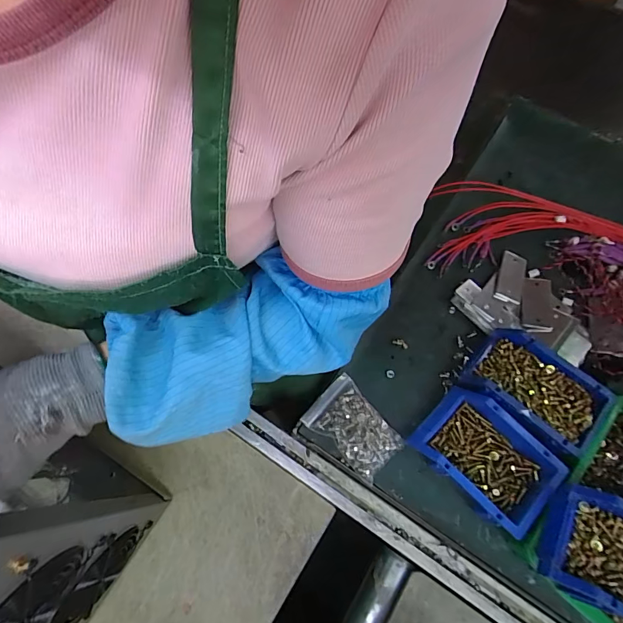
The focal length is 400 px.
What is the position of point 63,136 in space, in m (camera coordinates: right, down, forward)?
(-0.101, -0.072, 0.164)

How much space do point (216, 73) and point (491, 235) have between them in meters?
0.62

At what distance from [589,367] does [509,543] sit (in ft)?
0.90

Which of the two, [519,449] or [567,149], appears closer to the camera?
[519,449]

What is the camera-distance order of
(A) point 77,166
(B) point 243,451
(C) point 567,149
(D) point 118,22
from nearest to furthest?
1. (D) point 118,22
2. (A) point 77,166
3. (B) point 243,451
4. (C) point 567,149

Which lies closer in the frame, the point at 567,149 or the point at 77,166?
the point at 77,166

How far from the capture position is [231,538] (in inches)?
20.48

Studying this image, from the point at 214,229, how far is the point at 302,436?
0.41 metres

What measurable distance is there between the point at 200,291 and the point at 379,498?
0.43 m

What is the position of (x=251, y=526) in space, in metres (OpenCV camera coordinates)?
(-0.078, 0.283, 0.526)

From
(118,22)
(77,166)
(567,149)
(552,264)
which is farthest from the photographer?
(567,149)

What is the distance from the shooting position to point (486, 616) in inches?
19.60

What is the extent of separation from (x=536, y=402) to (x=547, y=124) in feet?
2.40

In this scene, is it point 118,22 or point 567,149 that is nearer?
point 118,22

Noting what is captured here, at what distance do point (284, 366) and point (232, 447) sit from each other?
328 mm

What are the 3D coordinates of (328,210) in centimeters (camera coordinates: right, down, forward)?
(0.9, -5.3, 20.9)

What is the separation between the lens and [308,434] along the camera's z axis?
546mm

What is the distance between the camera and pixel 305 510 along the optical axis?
53.4 centimetres

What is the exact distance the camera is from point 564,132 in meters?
0.86

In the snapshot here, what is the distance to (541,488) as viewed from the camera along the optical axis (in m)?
0.49

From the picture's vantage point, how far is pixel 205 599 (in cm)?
49.4

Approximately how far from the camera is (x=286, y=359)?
28.7cm

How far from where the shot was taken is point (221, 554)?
513mm
